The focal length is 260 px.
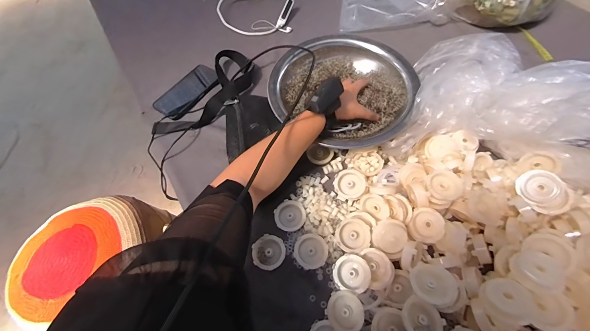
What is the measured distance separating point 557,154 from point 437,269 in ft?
0.87

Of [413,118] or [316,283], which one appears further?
[413,118]

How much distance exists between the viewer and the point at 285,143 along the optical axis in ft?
1.33

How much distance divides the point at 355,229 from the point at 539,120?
0.31 metres

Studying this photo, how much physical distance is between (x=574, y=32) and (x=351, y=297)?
89.4cm

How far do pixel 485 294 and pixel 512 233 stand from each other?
4.17 inches

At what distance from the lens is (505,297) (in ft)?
1.02

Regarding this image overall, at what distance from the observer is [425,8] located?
67.2cm

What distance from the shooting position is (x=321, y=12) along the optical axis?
2.490ft

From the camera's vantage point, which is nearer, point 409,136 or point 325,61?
point 409,136

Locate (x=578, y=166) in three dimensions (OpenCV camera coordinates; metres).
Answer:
(0.441, 0.001, 0.399)

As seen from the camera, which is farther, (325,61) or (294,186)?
(325,61)

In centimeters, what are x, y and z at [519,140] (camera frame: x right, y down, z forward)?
(38.5, -4.3, 44.0)

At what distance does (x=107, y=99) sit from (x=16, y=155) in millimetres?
538

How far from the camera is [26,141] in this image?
1.44m

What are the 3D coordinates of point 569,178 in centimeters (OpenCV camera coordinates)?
(44.6, 2.0, 41.8)

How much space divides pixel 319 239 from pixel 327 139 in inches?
7.14

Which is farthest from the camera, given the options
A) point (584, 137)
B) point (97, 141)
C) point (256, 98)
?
point (97, 141)

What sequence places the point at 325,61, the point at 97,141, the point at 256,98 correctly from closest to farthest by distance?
1. the point at 256,98
2. the point at 325,61
3. the point at 97,141

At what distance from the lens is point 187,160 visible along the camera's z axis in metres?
0.54

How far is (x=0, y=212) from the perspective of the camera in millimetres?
1318

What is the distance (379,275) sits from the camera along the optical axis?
0.39 meters

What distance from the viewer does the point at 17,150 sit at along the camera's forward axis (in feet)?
4.60
